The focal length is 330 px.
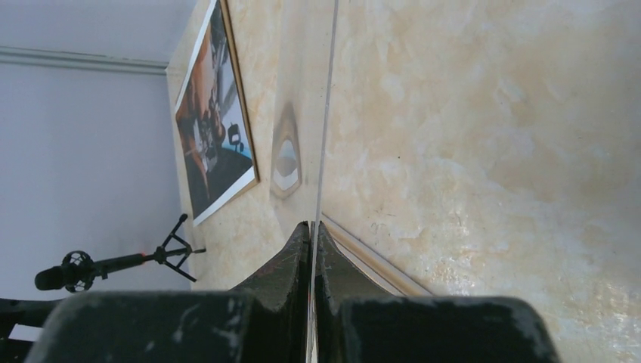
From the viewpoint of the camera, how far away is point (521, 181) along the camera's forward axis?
16.4 centimetres

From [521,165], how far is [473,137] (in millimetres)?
30

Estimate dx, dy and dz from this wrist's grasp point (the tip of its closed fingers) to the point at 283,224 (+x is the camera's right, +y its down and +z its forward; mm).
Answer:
(-40, 27, 237)

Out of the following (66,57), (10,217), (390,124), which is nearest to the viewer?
(390,124)

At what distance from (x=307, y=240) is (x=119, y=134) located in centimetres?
94.0

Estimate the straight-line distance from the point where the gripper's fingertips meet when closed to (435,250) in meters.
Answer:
0.104

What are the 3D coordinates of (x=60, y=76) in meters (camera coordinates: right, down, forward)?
(-0.652, -0.270, 0.810)

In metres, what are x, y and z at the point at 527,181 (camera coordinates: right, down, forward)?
(0.103, -0.001, 0.162)

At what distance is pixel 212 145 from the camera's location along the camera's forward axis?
590 millimetres

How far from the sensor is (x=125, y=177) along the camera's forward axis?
0.874 meters

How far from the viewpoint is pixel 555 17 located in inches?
5.73

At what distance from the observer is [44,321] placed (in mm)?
378

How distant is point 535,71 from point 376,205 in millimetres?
135

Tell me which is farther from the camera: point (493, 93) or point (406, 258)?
point (406, 258)

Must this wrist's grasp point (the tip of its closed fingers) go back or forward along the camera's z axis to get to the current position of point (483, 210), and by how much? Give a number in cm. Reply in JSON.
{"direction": "forward", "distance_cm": 3.3}

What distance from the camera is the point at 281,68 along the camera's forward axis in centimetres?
35.7

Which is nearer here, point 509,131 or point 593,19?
point 593,19

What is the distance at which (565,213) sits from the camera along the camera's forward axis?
15.0 centimetres

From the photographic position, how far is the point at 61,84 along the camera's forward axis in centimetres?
81.0

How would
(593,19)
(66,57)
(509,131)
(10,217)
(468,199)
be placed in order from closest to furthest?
(593,19), (509,131), (468,199), (10,217), (66,57)

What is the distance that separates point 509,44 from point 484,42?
0.044 feet

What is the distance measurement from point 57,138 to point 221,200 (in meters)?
0.552

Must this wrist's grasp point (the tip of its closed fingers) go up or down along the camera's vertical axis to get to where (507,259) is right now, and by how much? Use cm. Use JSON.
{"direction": "down", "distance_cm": 2.0}

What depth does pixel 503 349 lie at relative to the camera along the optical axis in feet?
0.098

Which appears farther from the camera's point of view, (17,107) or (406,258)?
(17,107)

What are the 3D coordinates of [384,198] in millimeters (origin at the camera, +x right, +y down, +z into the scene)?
(48, 11, 247)

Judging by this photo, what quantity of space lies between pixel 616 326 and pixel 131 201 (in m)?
0.976
